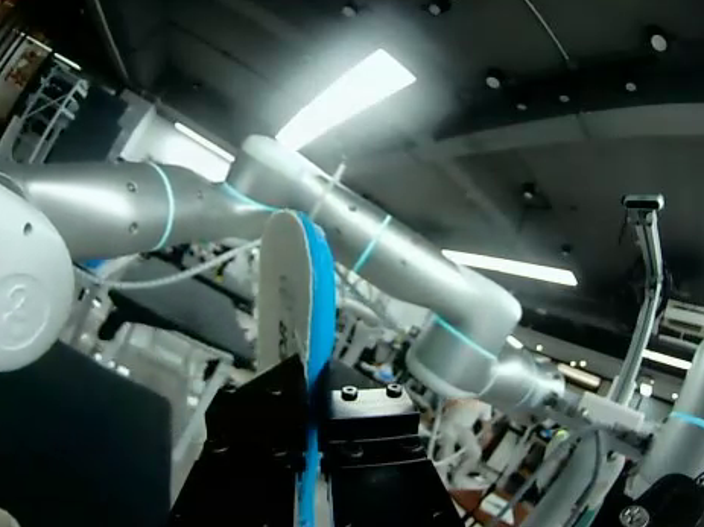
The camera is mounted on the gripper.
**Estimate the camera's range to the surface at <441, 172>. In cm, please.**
The range from the camera to the surface at <441, 172> is 341.1 cm.

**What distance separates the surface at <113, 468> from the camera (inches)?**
The z-distance from the camera to the surface at <113, 468> is 13.1 in.

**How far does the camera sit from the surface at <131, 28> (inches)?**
The estimated depth of the surface at <131, 28> from the camera is 103.4 in.

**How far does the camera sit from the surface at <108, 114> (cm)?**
The surface at <108, 114> lies at roughly 130.3 cm from the camera.

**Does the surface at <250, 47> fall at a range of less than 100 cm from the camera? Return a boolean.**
false

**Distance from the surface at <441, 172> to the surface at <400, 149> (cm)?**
From the surface at <400, 149> to the surface at <441, 172> it is 54.5 cm.

